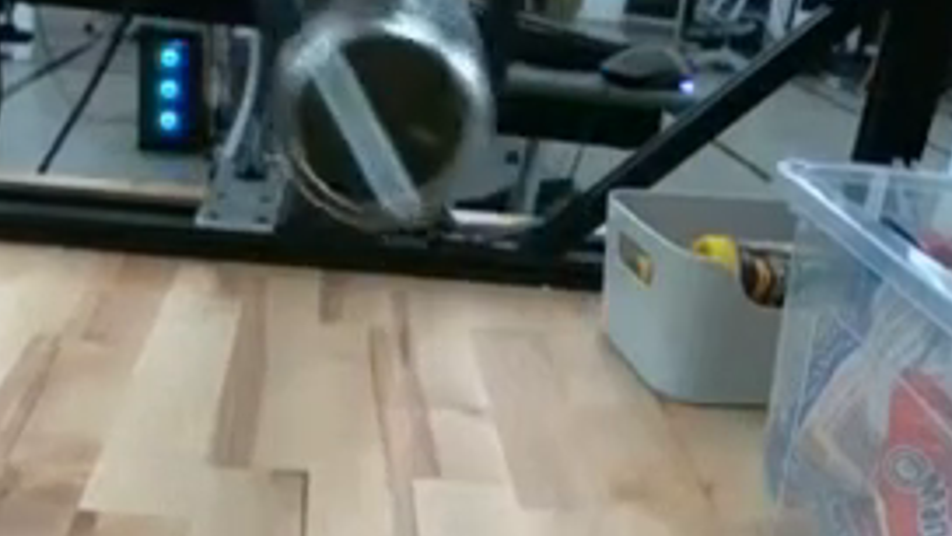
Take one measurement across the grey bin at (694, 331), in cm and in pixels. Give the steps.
Physical size ≈ 10.7 cm
Opposite edges: (688, 399), (702, 196)
Size in pixels = √((702 - 688)² + (399 - 196)²) = 203 px
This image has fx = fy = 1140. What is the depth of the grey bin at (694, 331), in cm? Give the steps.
Distance from the camera = focal length · physical size / size in pixels = 1140 · 10.7 / 203 = 60.1 cm
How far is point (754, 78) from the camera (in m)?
0.736
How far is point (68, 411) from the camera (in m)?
0.507
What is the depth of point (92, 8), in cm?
117.9
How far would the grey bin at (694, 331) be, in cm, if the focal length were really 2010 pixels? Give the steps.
Distance from the camera = focal length · physical size / size in pixels = 2010 · 10.7 / 203 = 105.9 cm
